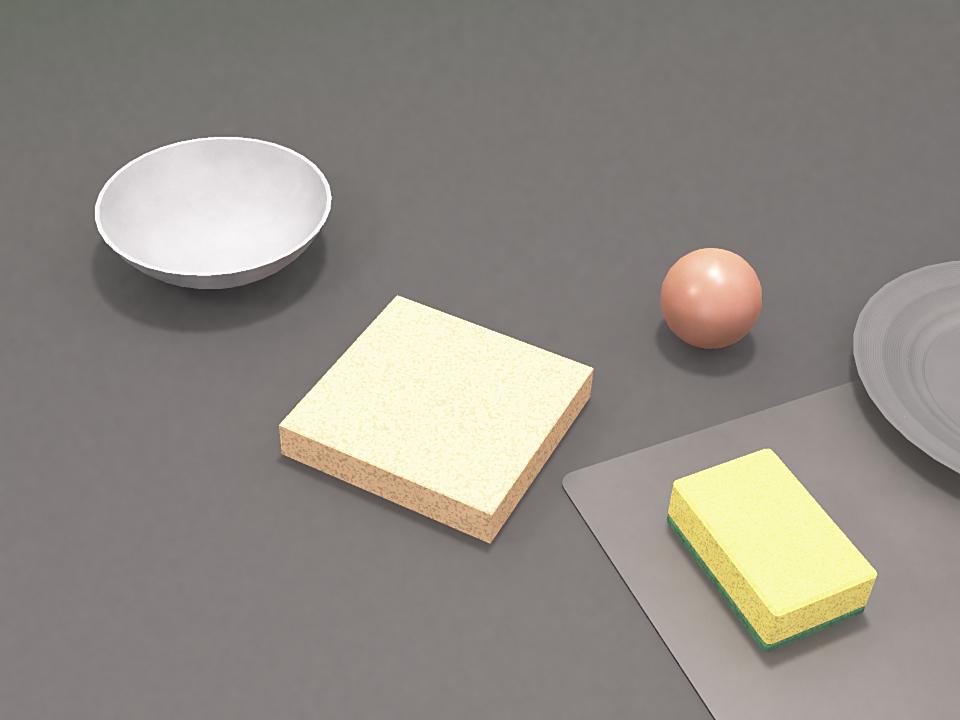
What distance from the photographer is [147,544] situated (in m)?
0.769

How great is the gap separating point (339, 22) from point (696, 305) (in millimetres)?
518

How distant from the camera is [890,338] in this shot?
2.945ft

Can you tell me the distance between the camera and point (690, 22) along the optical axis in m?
1.235

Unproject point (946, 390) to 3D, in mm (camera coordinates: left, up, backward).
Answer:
(-304, -20, -874)

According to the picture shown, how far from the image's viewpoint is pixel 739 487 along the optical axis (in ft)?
2.508

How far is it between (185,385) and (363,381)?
0.398 feet

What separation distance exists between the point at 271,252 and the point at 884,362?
16.90 inches

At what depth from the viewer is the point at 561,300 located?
939mm

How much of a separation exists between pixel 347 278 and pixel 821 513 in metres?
0.375

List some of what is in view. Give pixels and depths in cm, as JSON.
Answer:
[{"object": "box", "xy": [438, 416], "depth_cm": 81.4}, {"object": "ball", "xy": [711, 298], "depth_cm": 86.0}]

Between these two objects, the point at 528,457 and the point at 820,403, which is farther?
the point at 820,403

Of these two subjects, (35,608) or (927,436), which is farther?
(927,436)

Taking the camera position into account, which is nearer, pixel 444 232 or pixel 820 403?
pixel 820 403

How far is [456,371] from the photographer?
84.3cm

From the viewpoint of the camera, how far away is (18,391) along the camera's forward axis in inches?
33.72

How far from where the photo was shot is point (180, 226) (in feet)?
3.216

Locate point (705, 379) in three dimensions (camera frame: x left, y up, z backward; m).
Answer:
(-0.148, -0.013, -0.884)
